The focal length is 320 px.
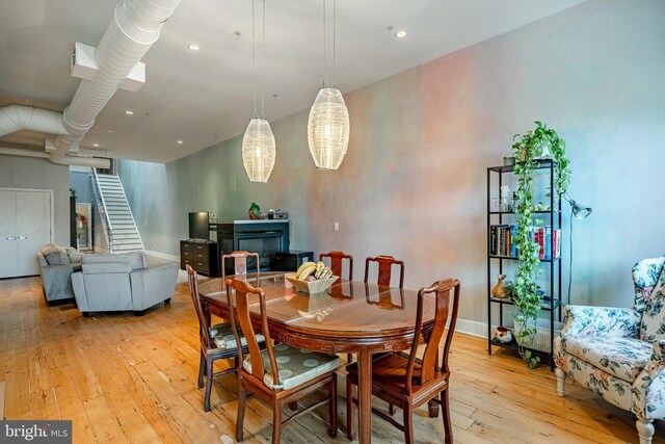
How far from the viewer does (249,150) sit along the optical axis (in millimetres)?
2881

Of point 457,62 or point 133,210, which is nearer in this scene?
point 457,62

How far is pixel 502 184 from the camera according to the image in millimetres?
3297

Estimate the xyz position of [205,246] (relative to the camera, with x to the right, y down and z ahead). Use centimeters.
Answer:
(-280, 55, 709)

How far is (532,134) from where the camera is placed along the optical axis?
2764 millimetres

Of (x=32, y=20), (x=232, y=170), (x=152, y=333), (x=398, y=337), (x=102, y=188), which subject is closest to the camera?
(x=398, y=337)

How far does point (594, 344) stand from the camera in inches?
83.1

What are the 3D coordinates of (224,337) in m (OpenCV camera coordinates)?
(-0.77, 0.82, 2.29)

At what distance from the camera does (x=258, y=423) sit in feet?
6.82

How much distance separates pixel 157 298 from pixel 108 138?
15.1 feet

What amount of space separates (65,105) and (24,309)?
3178 mm

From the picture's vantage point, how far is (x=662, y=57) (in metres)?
2.50

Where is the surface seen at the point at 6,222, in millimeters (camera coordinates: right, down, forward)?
(-7351, 0, 7270)

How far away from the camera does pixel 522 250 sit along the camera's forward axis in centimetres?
278

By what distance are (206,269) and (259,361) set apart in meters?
5.84

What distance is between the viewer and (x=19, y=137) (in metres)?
6.66

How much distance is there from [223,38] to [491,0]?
2.56 metres

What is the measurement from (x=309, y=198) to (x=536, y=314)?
3657mm

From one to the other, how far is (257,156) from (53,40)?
2.52m

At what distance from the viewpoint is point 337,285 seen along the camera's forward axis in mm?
2711

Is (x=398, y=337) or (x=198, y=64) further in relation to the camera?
(x=198, y=64)

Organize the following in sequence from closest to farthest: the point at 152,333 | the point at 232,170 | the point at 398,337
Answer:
the point at 398,337, the point at 152,333, the point at 232,170

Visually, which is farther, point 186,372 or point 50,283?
point 50,283
